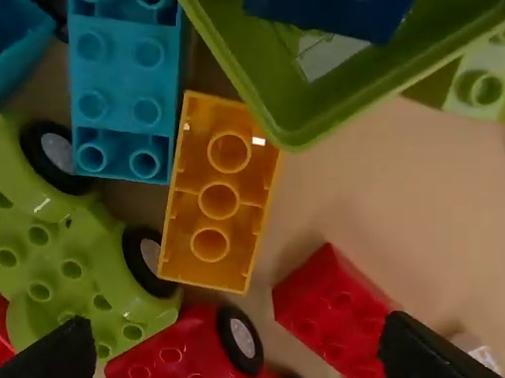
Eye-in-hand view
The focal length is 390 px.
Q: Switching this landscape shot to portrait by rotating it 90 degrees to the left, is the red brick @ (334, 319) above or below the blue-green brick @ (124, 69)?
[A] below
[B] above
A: B
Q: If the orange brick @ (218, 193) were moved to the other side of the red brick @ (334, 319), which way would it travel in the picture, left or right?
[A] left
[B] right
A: B
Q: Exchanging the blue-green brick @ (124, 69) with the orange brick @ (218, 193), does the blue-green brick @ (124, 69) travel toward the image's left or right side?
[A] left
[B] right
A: B
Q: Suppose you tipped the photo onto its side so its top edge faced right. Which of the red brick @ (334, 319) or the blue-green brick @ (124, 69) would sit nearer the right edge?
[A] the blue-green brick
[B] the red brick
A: A
